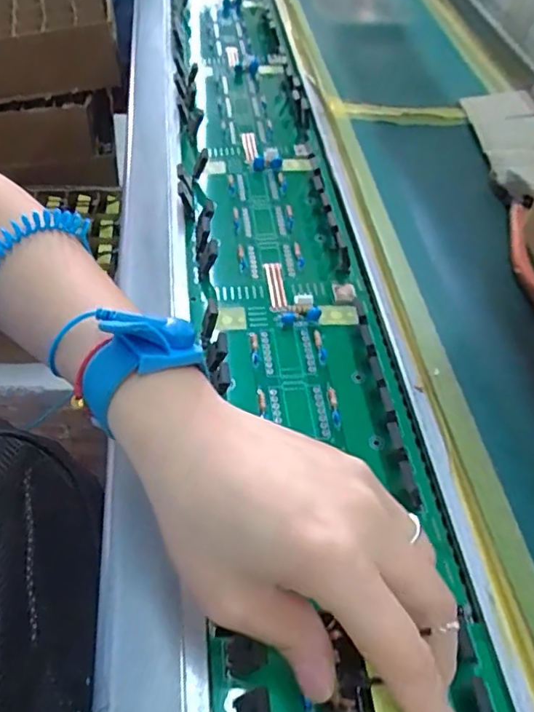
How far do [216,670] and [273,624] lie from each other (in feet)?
0.20

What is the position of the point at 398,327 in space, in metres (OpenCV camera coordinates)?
(0.082, -0.017, 0.372)

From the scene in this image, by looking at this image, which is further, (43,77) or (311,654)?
(43,77)

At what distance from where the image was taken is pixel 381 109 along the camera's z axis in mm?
548

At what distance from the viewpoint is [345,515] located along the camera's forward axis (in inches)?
7.05

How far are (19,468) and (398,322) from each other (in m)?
0.27

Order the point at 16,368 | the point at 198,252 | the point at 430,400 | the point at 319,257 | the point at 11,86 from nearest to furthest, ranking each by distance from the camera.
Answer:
the point at 430,400, the point at 198,252, the point at 319,257, the point at 16,368, the point at 11,86

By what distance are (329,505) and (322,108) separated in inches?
18.59

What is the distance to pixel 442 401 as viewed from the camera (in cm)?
33.0

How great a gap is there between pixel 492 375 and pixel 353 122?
275 millimetres

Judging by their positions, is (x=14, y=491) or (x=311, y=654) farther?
(x=14, y=491)

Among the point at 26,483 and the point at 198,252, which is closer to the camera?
the point at 26,483

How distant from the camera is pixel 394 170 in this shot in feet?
1.68

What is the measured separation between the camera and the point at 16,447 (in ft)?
1.20

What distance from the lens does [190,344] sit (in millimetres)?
221

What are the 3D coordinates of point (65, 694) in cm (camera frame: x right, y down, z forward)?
(-11.2, 18.9, 28.4)

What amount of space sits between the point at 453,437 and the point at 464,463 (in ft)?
0.05

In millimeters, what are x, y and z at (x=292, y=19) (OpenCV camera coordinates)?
(26, -399, 704)

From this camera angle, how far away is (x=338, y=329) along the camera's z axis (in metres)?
0.38

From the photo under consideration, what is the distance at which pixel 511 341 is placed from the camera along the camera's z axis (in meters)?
0.39

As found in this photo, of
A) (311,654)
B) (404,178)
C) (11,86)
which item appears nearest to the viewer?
(311,654)

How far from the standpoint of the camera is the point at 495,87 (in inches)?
24.02

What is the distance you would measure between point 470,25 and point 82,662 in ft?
2.49
